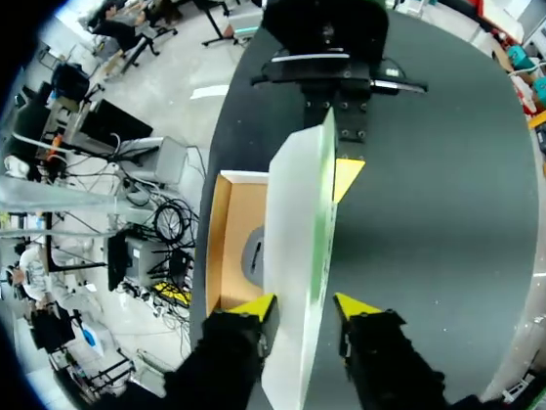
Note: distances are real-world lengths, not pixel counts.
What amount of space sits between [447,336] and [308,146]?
14.60 inches

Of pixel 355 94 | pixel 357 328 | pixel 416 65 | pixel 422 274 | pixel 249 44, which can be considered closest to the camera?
pixel 357 328

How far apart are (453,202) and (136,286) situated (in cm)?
172.3

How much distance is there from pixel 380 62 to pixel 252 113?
0.22 meters

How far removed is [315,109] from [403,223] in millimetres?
198

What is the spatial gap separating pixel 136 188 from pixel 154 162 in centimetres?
25.6

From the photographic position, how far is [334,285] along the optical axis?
0.809ft

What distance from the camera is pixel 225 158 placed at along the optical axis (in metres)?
0.30

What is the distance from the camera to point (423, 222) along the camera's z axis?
0.23 meters

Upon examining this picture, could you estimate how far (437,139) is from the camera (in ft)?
0.76

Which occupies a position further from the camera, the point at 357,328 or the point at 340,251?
the point at 340,251

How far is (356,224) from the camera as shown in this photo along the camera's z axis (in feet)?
0.82

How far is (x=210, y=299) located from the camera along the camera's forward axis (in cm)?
25.4

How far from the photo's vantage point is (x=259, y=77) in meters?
0.15

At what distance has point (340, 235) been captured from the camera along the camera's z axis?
0.25m

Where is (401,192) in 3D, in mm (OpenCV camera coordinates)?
(174, -19, 239)

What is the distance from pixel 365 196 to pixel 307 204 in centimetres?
18.1

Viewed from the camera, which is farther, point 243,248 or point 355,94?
point 243,248

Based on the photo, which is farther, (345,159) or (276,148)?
(276,148)

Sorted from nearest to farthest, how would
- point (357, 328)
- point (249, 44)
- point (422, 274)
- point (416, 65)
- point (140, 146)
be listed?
point (357, 328) → point (422, 274) → point (416, 65) → point (249, 44) → point (140, 146)

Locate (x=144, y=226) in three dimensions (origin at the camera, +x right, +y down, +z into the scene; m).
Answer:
(-0.788, 0.117, 1.058)

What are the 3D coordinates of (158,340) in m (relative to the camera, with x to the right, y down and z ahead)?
(-0.960, 1.033, 1.179)

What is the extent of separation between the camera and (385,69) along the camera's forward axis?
4.53 inches
